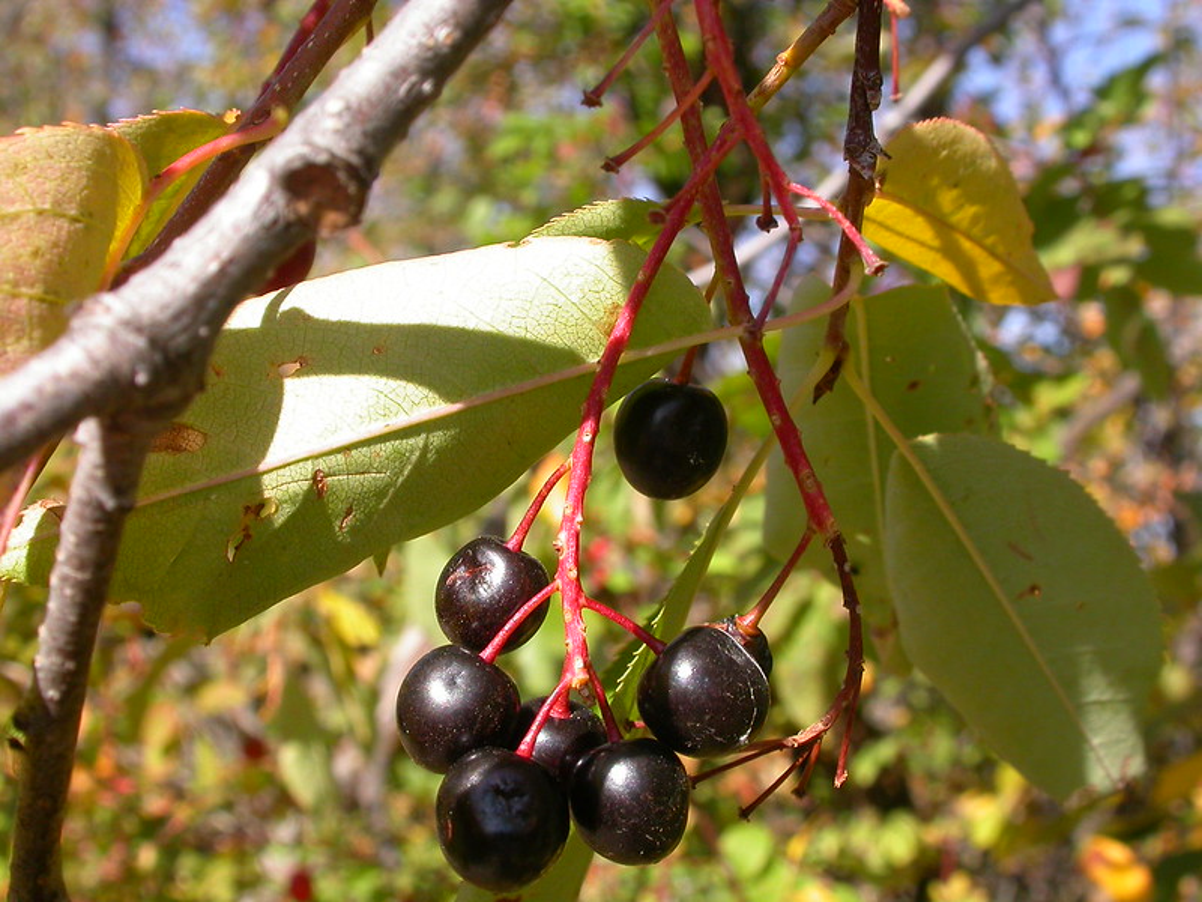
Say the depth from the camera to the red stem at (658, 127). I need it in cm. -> Roughly 12.4 cm.
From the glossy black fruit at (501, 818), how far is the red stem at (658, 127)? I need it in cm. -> 5.1 cm or so.
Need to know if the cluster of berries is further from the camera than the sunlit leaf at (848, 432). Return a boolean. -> false
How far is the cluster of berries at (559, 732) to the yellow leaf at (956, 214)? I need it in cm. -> Best guess: 5.3 cm.
